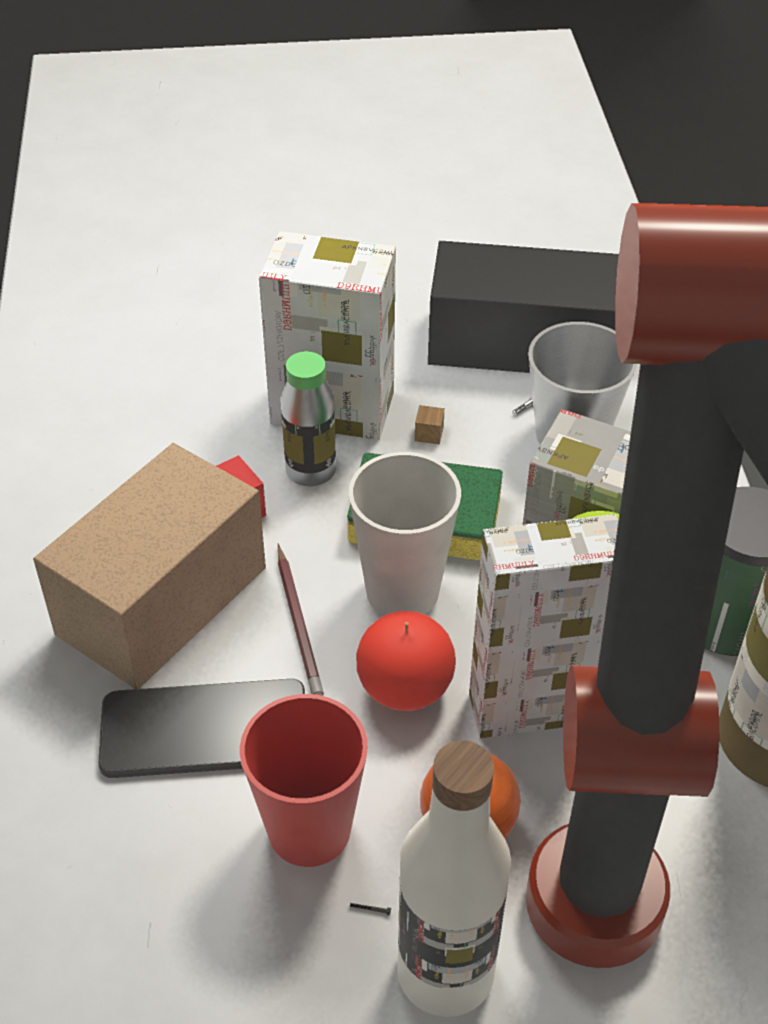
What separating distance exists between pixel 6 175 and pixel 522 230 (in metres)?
1.829

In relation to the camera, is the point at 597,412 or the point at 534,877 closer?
the point at 534,877

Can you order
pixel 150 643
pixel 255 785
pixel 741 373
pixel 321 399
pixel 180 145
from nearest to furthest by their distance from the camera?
pixel 741 373
pixel 255 785
pixel 150 643
pixel 321 399
pixel 180 145

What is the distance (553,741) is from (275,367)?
0.384m

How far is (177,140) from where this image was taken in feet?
4.815

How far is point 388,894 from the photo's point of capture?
87.8cm

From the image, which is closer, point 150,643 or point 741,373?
point 741,373

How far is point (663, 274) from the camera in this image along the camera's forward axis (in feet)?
1.788

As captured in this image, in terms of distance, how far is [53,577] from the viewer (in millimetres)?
951

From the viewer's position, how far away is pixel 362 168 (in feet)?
4.702

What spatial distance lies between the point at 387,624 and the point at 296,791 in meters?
0.129

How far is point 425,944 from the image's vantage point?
0.762 m

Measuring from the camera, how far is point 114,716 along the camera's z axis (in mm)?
960

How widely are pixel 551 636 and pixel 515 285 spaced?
1.324 ft

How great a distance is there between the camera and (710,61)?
10.517 feet

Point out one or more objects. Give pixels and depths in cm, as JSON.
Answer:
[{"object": "bottle", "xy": [308, 421], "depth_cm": 106.9}, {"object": "phone", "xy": [181, 726], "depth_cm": 95.4}]

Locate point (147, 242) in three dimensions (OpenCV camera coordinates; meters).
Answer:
(-0.232, -0.264, 1.345)

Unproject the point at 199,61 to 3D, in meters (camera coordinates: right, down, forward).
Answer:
(-0.212, -0.518, 1.579)
